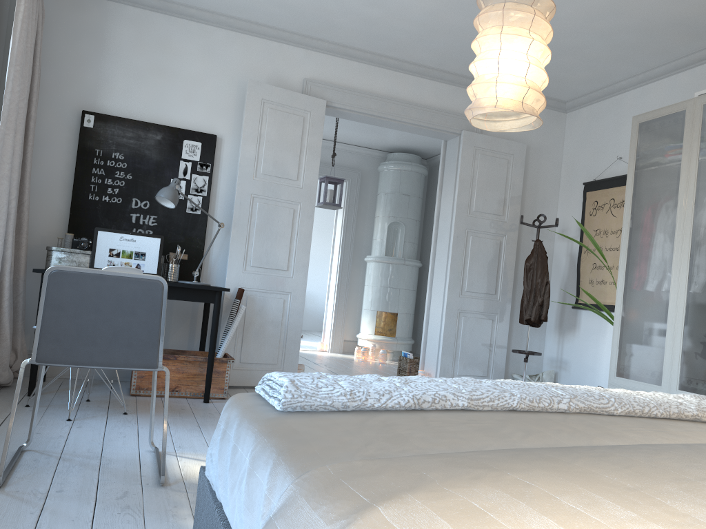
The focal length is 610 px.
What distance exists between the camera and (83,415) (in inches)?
130

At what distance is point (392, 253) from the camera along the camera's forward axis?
807 cm

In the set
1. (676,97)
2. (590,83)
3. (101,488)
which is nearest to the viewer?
(101,488)

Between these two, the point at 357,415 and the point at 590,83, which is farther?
the point at 590,83

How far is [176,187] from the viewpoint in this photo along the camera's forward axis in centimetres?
414

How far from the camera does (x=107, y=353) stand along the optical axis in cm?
230

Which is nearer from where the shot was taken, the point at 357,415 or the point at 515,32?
the point at 357,415

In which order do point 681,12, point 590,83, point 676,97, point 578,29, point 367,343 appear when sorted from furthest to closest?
point 367,343 → point 590,83 → point 676,97 → point 578,29 → point 681,12

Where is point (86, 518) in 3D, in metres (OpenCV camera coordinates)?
(-0.85, 0.78, 1.96)

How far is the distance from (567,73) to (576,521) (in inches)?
199

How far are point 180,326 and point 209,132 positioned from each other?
1.51 meters

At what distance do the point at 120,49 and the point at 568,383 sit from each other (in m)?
4.57

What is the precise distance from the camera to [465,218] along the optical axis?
5.39 meters

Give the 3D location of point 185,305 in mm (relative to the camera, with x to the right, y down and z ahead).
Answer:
(-1277, 227, 4650)

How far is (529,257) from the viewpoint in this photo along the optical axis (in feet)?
17.3

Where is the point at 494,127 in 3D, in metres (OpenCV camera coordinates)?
(0.64, -0.67, 2.74)

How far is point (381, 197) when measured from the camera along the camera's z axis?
811cm

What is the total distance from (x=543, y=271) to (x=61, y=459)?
3.98 meters

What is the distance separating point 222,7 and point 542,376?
4.08m

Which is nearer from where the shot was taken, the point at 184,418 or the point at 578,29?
the point at 184,418

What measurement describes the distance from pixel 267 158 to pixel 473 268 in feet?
6.72

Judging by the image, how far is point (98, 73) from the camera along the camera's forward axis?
14.5 feet

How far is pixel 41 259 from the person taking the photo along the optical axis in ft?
14.1
